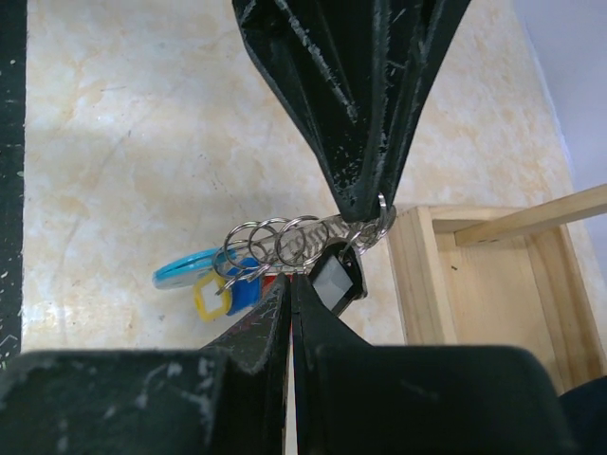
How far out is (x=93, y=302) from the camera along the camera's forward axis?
0.258m

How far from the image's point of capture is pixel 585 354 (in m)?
0.417

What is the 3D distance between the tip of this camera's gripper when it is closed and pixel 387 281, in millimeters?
242

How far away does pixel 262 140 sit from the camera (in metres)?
0.353

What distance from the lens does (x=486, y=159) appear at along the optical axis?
0.498 metres

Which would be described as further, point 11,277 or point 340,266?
point 11,277

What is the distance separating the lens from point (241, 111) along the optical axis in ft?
1.154

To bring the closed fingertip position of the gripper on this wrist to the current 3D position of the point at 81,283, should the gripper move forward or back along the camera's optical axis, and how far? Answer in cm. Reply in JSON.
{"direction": "forward", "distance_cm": 10.9}

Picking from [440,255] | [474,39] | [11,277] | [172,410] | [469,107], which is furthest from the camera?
[474,39]

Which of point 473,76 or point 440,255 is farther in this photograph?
point 473,76

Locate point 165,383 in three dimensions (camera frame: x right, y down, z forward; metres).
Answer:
(-0.012, 0.013, 0.032)

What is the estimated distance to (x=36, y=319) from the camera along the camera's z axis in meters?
0.241

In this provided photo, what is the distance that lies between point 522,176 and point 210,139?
1.441ft

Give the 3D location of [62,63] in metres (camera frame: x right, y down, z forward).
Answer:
(-0.192, -0.134, 0.293)

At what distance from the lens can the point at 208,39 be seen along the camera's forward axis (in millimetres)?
357

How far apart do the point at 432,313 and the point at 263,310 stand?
266mm

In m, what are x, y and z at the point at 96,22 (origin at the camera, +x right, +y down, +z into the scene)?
(-0.177, -0.178, 0.313)

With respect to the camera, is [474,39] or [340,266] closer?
[340,266]

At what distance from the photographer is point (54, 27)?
0.976 ft

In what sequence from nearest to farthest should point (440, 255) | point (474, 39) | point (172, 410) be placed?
point (172, 410)
point (440, 255)
point (474, 39)

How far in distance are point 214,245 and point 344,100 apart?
0.218 meters

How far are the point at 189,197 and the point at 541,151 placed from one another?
1.754 feet

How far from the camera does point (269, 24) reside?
12.2cm

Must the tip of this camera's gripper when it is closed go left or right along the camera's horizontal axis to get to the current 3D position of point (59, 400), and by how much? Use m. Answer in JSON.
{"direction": "left", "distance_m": 0.017}

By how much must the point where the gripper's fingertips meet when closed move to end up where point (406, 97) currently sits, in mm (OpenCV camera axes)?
(34, -60, -40)

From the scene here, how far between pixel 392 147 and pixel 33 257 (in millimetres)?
254

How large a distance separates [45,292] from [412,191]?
354 millimetres
